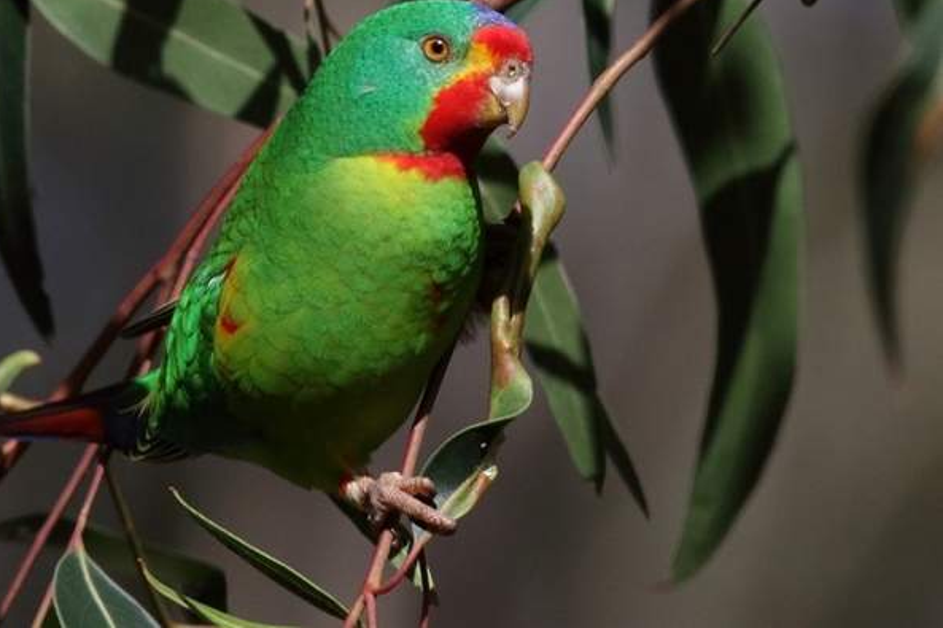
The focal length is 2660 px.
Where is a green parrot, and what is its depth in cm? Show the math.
Position in the image: (328, 272)
Endpoints: (199, 453), (504, 19)
Apparent size = √((504 − 199)² + (453 − 19)²) = 530 px
True size ≈ 11.4 cm
Distance = focal length × true size ÷ apparent size = 2660 × 11.4 ÷ 530 = 57.2 cm
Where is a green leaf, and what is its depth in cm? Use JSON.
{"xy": [733, 231], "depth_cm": 66.2}
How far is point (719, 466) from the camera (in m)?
0.663
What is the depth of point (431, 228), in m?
0.558
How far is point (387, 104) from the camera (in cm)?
57.1
